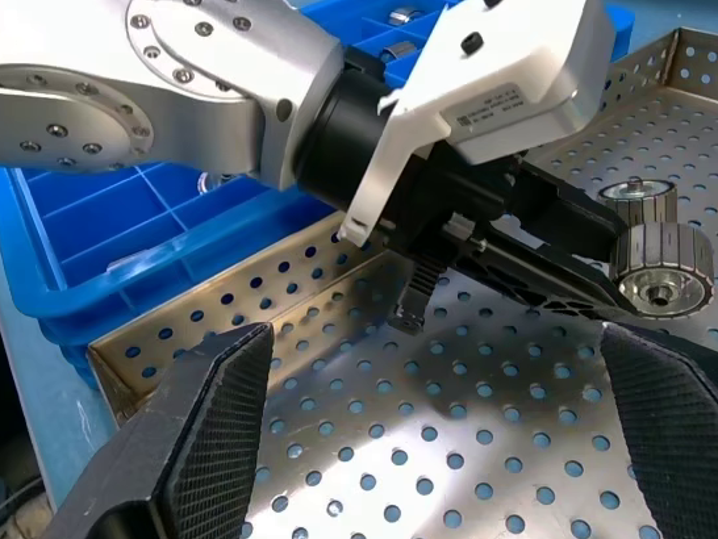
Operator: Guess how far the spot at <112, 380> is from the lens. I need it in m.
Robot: ~0.214m.
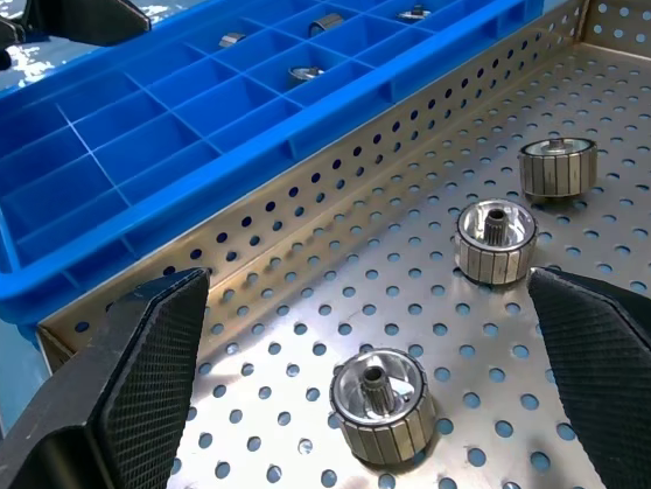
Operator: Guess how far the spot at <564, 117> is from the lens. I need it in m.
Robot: ~0.285m.
